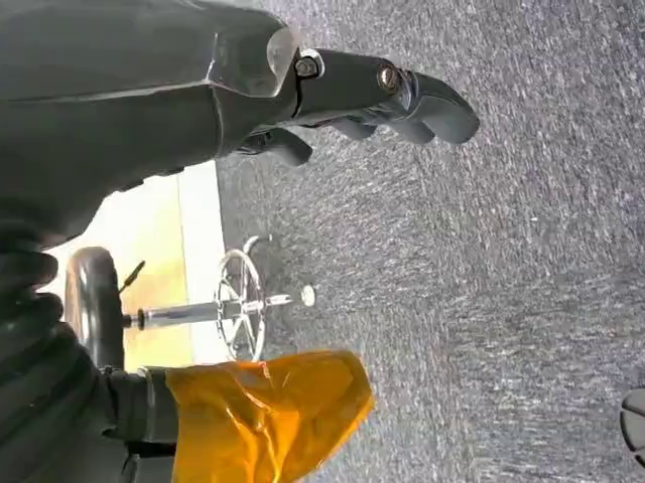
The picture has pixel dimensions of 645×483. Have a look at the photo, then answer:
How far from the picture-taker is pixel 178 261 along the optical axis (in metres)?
1.37

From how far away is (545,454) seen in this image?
597 millimetres

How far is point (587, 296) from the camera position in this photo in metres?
0.55

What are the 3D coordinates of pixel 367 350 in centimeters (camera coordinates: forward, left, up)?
(91.4, -9.7, -23.3)

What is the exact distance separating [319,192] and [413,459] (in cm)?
60.9

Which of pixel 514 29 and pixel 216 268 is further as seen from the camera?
pixel 216 268

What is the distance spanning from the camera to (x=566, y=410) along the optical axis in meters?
0.57

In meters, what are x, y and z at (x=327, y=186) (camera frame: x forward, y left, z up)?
(1.015, -0.013, 0.128)

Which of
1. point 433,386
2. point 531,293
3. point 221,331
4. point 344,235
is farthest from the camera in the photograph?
point 221,331

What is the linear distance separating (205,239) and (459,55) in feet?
3.26

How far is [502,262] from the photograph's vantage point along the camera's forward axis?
0.65 meters

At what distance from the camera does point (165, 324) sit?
1079 mm

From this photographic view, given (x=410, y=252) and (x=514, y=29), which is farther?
(x=410, y=252)

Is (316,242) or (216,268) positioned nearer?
(316,242)

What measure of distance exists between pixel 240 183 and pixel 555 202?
98.8cm

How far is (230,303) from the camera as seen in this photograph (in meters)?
1.20

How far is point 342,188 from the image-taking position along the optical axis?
3.176ft

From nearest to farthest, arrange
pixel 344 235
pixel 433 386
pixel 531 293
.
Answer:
pixel 531 293
pixel 433 386
pixel 344 235

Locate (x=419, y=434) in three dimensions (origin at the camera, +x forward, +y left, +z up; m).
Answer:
(0.799, -0.185, -0.366)

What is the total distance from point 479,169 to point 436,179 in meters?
0.09

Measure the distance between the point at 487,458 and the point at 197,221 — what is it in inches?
42.96

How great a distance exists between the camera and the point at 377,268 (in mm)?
882

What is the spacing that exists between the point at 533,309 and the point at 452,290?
14.9cm
